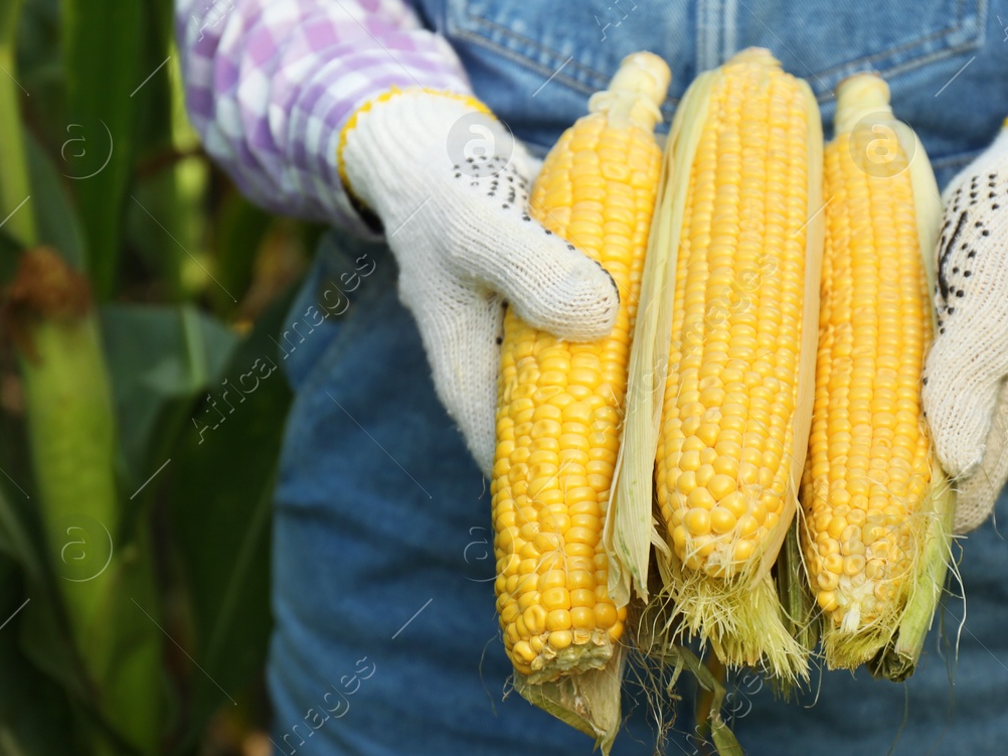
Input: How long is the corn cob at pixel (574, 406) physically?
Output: approximately 7.8 in
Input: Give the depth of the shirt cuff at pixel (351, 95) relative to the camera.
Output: approximately 20.3 in
